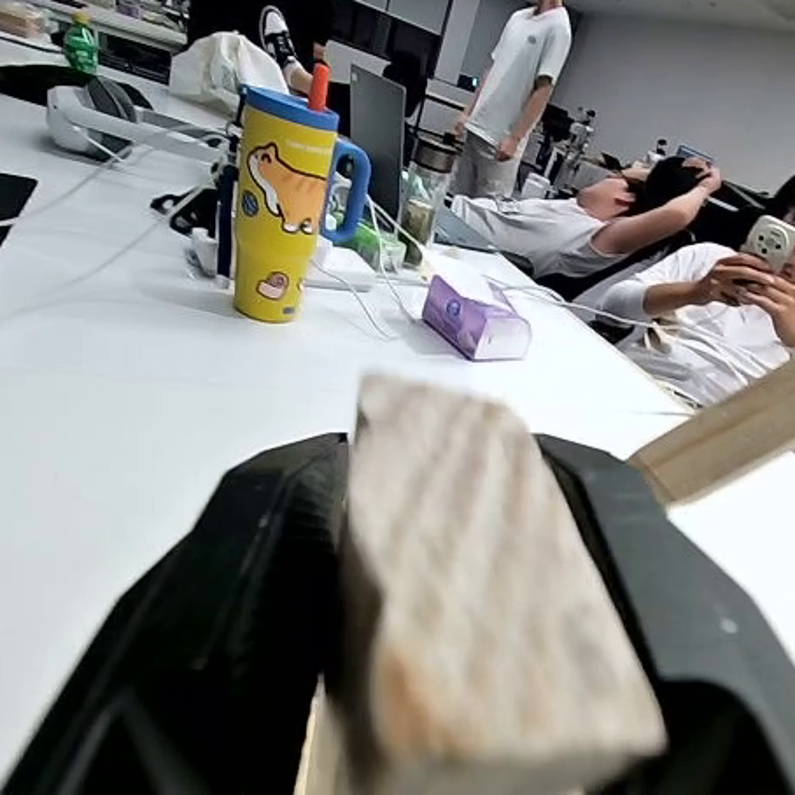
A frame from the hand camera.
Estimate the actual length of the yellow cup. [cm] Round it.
I'd guess 21 centimetres.
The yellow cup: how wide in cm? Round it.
Roughly 14 centimetres.
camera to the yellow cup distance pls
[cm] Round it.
48 centimetres or so.
